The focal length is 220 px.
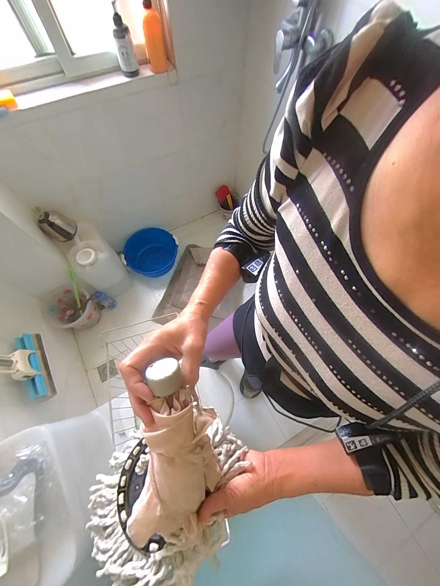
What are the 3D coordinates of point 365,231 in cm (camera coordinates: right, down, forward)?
(11.9, -5.1, 18.2)

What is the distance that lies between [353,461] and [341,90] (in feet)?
1.418

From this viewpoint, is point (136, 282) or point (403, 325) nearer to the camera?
point (403, 325)

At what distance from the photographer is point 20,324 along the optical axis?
113.6 centimetres

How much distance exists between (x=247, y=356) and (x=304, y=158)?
0.391 meters

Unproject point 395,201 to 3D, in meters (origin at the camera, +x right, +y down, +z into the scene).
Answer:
(0.123, -0.064, 0.155)

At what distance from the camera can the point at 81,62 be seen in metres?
0.883

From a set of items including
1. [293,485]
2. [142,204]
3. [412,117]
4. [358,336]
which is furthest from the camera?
[142,204]

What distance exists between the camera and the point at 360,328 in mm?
215

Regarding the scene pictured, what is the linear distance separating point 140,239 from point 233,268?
51.69 inches

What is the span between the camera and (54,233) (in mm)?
1097

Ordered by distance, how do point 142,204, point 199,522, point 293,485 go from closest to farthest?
point 199,522
point 293,485
point 142,204

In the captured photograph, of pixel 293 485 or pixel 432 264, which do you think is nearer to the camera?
pixel 432 264

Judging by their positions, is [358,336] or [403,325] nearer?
[403,325]

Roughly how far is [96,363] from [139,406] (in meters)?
1.348

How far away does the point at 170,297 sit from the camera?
1484 mm

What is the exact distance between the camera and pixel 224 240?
40.9 centimetres

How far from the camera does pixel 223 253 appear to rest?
39.5 cm

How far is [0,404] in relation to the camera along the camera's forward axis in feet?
2.419

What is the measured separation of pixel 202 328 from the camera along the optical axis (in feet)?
1.015

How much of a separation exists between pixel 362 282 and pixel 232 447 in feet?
1.139

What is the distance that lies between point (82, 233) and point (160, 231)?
19.24 inches

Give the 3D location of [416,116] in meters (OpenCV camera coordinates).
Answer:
(0.126, -0.113, 0.141)
